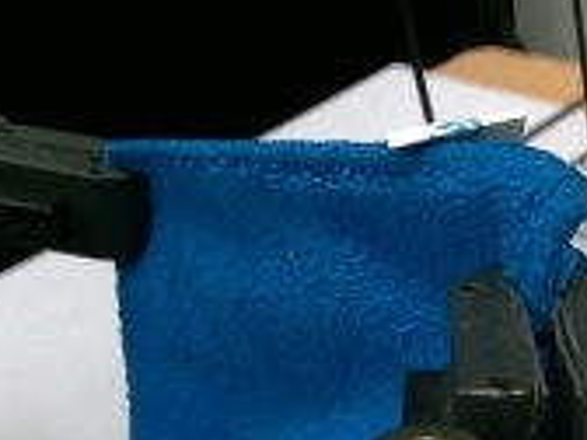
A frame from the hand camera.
The surface at (x=89, y=270) closer than 9 inches to the lens? True or false? Answer: False
Let me know the depth of the surface at (x=92, y=340). Answer: About 18.4 inches.
distance from the surface at (x=550, y=295) to the surface at (x=267, y=295)? Answer: Approximately 3.3 inches.
